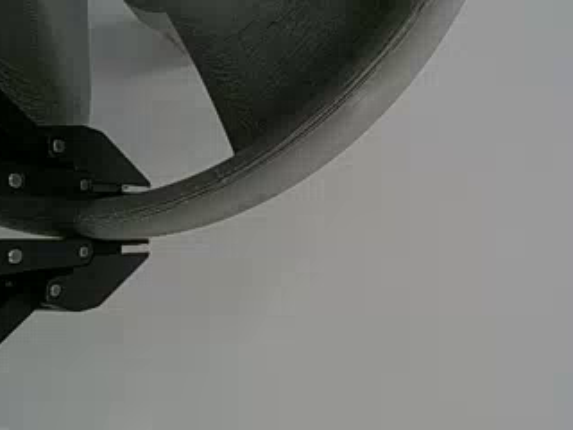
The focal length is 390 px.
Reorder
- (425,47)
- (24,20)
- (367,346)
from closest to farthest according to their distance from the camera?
(425,47), (24,20), (367,346)

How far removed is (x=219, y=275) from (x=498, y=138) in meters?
0.215

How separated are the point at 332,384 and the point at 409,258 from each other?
9.8 cm

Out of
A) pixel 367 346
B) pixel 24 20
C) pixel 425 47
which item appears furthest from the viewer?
pixel 367 346

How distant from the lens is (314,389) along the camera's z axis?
0.254 meters

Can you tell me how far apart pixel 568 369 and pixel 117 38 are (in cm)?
38.9

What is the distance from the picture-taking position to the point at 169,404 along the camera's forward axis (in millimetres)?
262

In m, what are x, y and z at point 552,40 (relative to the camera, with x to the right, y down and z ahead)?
(0.189, -0.124, 0.265)

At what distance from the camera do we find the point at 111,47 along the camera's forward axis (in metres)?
0.293

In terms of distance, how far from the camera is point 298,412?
253 mm

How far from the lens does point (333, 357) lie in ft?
0.836

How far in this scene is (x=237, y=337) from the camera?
0.263 meters

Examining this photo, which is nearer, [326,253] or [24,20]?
[24,20]

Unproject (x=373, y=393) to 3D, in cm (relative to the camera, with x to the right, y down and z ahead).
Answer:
(5.7, 11.7, 24.9)

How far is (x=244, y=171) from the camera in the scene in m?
0.108

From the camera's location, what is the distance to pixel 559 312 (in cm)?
24.2

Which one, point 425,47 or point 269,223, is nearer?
point 425,47

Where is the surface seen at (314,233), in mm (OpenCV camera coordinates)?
(19, 13, 266)

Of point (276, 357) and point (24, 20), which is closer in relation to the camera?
point (24, 20)

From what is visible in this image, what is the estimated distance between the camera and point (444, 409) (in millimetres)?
243

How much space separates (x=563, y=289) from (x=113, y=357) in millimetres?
306

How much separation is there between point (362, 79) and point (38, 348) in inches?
11.47

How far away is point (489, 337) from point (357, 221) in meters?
0.115
